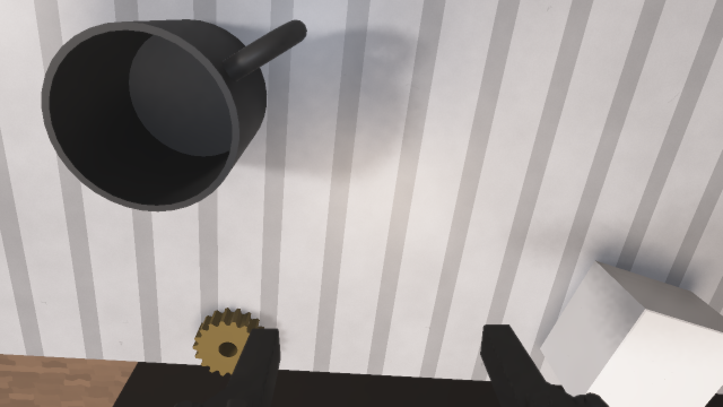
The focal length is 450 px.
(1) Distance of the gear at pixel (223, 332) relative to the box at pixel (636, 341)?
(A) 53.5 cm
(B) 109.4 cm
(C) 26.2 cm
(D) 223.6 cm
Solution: (C)
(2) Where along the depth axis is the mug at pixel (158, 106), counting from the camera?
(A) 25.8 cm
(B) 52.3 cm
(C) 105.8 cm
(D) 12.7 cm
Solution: (A)
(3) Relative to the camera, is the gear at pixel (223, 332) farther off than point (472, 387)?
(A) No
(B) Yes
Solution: (A)
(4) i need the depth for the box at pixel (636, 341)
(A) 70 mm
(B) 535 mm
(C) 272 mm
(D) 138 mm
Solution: (C)
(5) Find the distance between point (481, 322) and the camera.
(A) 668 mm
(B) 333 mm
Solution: (B)
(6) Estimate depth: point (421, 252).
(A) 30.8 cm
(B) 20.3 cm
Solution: (A)
